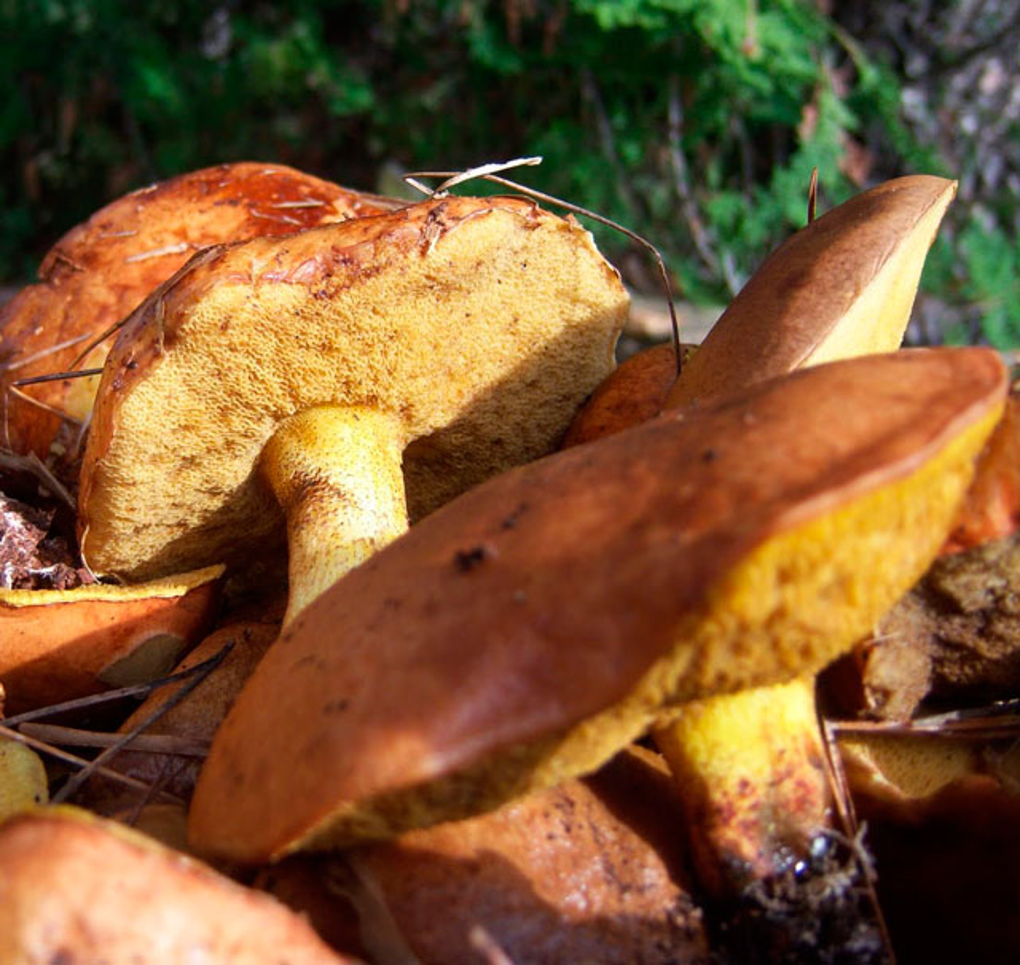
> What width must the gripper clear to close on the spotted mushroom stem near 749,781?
18 mm
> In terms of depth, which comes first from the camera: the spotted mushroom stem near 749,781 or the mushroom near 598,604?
the mushroom
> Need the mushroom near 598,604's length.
95 mm
